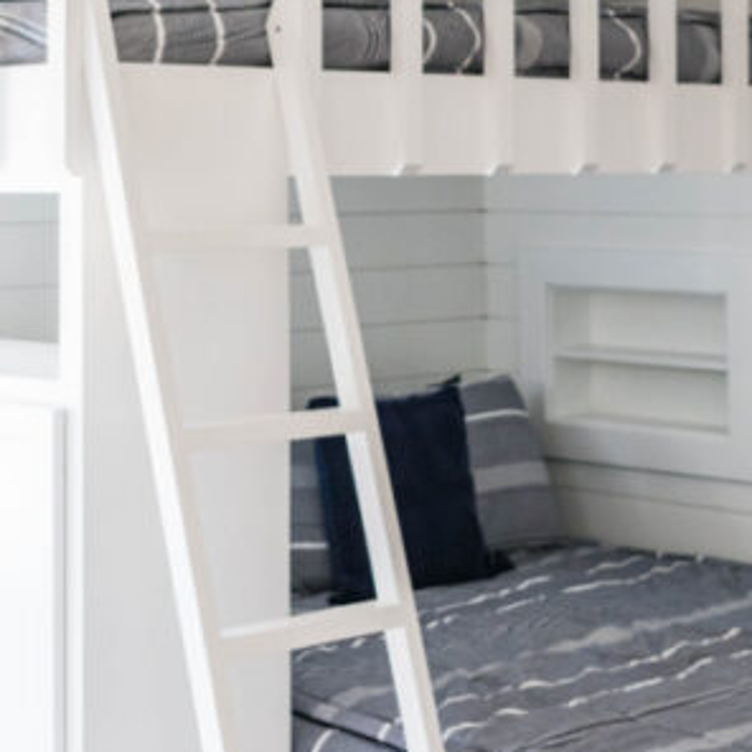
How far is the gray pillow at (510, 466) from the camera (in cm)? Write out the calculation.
Endpoints: (492, 374), (528, 553)
Physical size ≈ 36.3 cm
Apparent size = √((528 − 492)² + (553 − 374)²) = 183 px
Focal length ≈ 2140 px
Depth = focal length × physical size / apparent size = 2140 × 36.3 / 183 = 424.5 cm
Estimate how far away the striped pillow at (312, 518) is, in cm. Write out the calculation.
Endpoints: (301, 441), (312, 596)
Physical size ≈ 27.7 cm
Apparent size = √((312 − 301)² + (596 − 441)²) = 155 px
Depth = focal length × physical size / apparent size = 2140 × 27.7 / 155 = 382.4 cm
